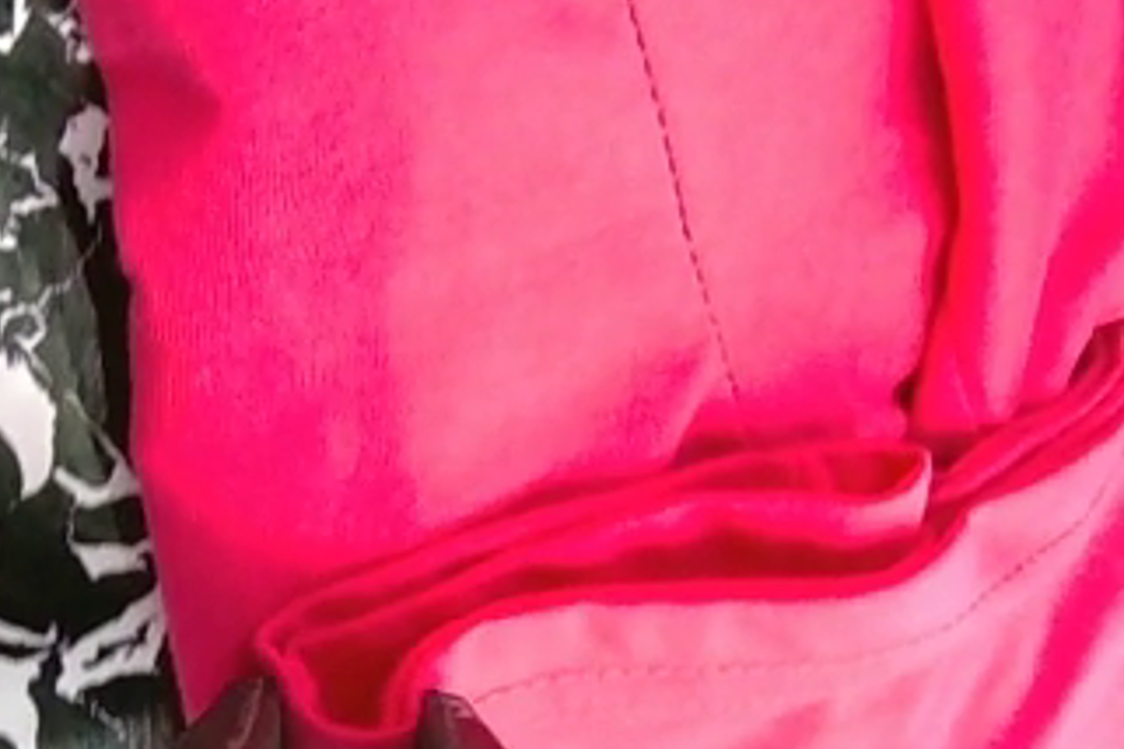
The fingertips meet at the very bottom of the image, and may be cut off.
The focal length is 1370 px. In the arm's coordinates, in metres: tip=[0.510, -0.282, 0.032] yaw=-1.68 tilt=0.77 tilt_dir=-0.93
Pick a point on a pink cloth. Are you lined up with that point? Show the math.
Pink cloth: at (684, 131)
Spot straight below the gripper: (348, 725)
Gap right in the picture ≈ 0.049 m
Gap up in the picture ≈ 0.061 m
Picture right, in the arm's axes = (cos(yaw), sin(yaw)) = (cos(-1.68), sin(-1.68)) = (-0.109, -0.994)
Picture up, in the arm's axes = (-sin(yaw), cos(yaw)) = (0.994, -0.109)
Move = gap right × picture right + gap up × picture up = 0.049 × (-0.109, -0.994) + 0.061 × (0.994, -0.109) = (0.055, -0.055) m
New position = tip + move = (0.510, -0.282) + (0.055, -0.055) = (0.565, -0.337) m
Length of the move = √(0.055² + (-0.055)²) = 0.078 m
Lined up (within 0.02 m)? 0.078 ≥ 0.02, so no
